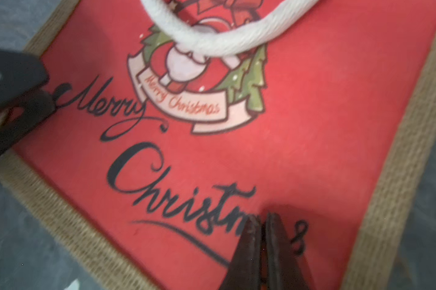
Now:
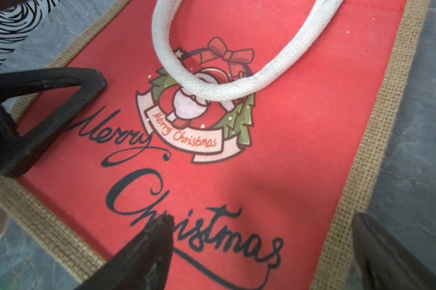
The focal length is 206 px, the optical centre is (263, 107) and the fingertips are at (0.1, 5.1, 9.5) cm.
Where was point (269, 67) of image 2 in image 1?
[284, 6]
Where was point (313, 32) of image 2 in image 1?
out of view
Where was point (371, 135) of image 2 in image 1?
[423, 94]
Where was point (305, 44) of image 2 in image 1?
out of view
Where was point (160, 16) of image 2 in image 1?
out of view
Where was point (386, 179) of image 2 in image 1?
out of view
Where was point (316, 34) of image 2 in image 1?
out of view
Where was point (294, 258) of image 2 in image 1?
[322, 244]
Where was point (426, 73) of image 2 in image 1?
out of view
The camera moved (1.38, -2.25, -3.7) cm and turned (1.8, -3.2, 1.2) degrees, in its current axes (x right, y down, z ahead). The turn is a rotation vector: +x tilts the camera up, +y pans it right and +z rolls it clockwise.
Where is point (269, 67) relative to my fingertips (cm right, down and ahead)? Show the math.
Same point in image 1: (284, 6)
Lens distortion: small
Corrected for the turn = (284, 6) rotated by (-1.8, 3.2, -1.2) degrees = (293, 13)
Disparity in y = 13 - 67 = -54 px
Pixels from centre = 13 - 107 = -94 px
Depth = (focal length * move down - pixels from centre * move ahead) / disparity = (206 * (-2.25) - (-94) * (-3.7)) / (-54) = (-463.5 - 347.8) / (-54) = -811.3 / (-54) = 15.0 cm
Right of the camera: about 0.4 cm
Down from the camera: about -2.7 cm
Offset = (right, down, depth) - fingertips = (0.4, -2.7, 15.0) - (0.1, 5.1, 9.5) = (0.3, -7.8, 5.5) cm
If I closed now, would that point be between the fingertips? no
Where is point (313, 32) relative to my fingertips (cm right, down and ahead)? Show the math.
Same point in image 1: out of view, so can't triangulate
Estimated depth: about 15.1 cm
Right of the camera: about 3.7 cm
Down from the camera: about -5.2 cm
Offset = (right, down, depth) - fingertips = (3.7, -5.2, 15.1) - (0.1, 5.1, 9.5) = (3.6, -10.3, 5.6) cm
If I closed now, would that point be between the fingertips? no
